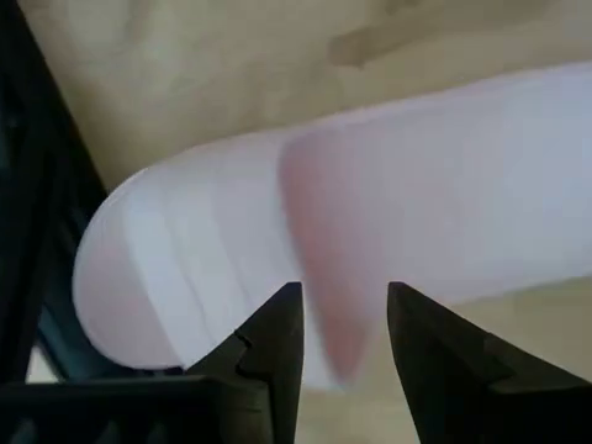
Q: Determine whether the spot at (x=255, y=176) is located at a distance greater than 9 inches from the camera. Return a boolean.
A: false
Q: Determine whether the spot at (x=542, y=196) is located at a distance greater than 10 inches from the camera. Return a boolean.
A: false
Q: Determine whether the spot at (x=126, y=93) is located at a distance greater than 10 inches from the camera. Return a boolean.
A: false
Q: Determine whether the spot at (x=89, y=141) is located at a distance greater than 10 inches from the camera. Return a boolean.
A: false
